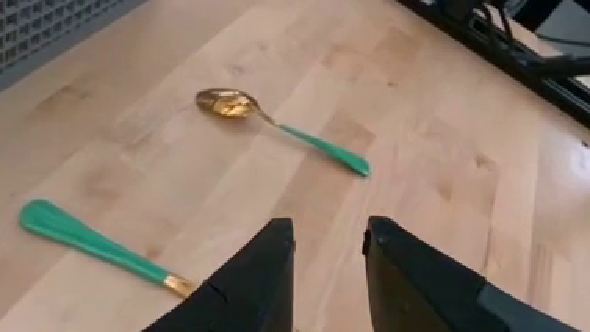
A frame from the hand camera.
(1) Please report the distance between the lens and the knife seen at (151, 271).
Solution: 32.2 cm
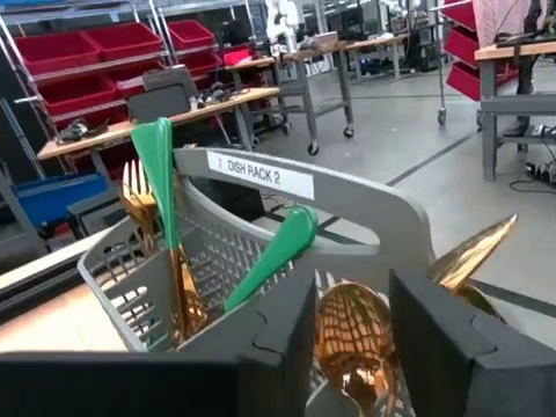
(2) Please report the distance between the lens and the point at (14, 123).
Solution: 383.0 cm
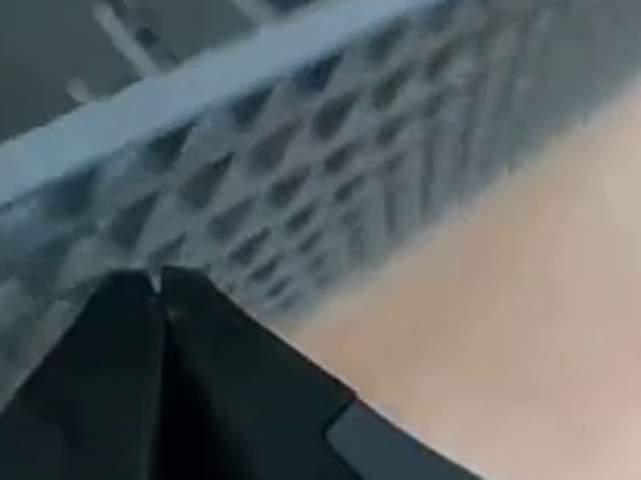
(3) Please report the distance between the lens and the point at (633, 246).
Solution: 29.5 cm
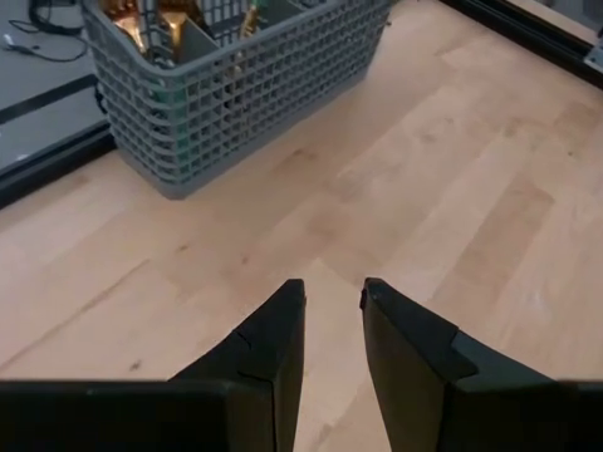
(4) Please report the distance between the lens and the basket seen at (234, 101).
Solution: 32.8 cm
